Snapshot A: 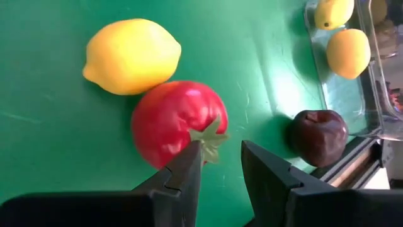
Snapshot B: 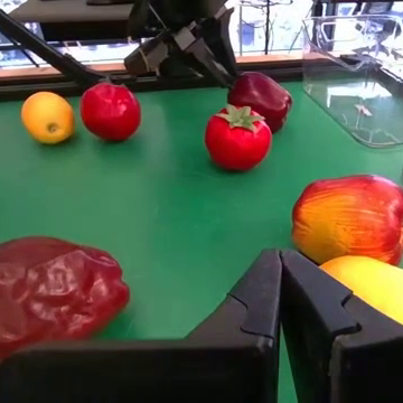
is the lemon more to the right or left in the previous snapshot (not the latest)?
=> Left.
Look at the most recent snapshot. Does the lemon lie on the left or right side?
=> Right.
